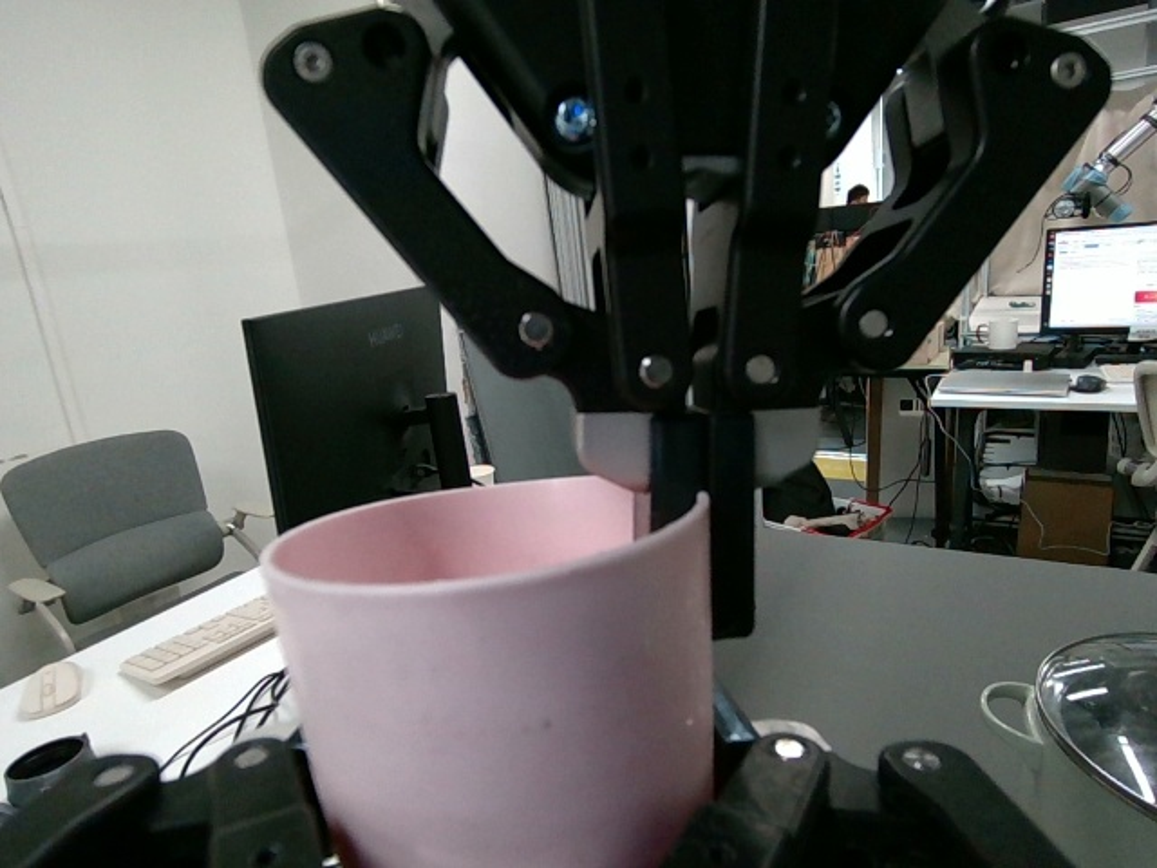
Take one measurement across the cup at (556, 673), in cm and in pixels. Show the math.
Physical size ≈ 5.9 cm
Endpoints: (292, 679), (709, 670)
Apparent size = √((709 - 292)² + (679 - 670)²) = 417 px
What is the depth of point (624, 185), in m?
0.11
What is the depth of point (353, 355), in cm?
79.9
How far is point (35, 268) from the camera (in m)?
1.85
